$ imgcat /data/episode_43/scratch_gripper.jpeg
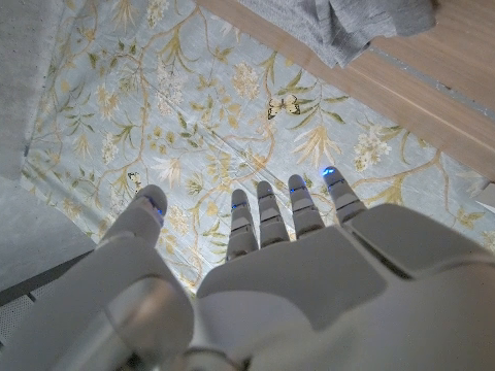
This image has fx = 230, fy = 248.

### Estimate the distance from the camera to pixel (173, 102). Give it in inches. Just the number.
26.8

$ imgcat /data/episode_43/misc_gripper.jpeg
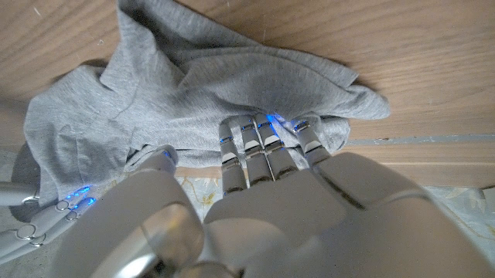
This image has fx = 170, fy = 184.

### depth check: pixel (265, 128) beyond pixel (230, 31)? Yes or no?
yes

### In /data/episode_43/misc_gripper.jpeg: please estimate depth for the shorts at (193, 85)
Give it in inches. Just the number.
4.9

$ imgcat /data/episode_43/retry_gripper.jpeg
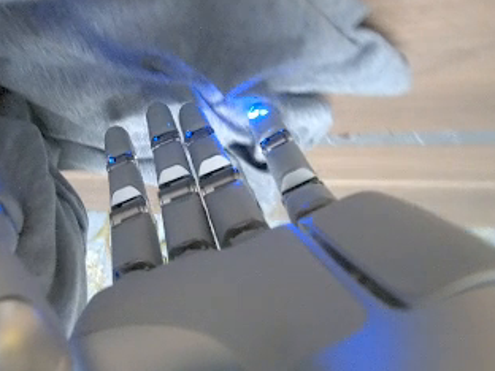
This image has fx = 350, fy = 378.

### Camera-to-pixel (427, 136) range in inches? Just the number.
11.3

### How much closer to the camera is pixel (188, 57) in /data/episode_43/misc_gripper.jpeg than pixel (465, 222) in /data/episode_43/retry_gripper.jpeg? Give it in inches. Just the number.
15.6

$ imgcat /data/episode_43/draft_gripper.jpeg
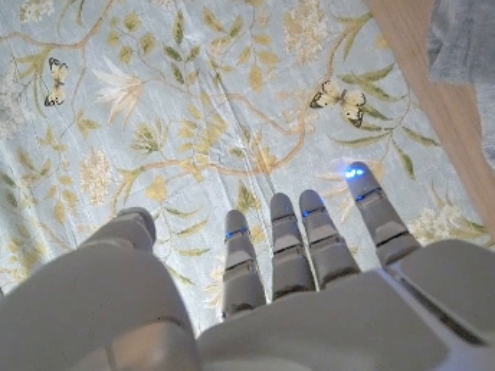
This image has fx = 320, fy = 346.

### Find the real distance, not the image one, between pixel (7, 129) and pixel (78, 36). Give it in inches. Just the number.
8.8

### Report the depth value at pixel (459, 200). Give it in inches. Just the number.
17.8

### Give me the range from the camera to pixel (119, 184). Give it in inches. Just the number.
23.1

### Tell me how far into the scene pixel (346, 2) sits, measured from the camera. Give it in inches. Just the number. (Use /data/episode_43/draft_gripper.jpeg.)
20.1

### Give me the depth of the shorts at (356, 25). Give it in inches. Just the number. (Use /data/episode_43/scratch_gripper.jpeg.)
8.8

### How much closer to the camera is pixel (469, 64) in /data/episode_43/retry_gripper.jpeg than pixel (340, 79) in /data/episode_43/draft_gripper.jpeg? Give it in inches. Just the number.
11.7

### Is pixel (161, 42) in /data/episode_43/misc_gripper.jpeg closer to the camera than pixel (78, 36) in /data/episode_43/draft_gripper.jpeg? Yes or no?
yes

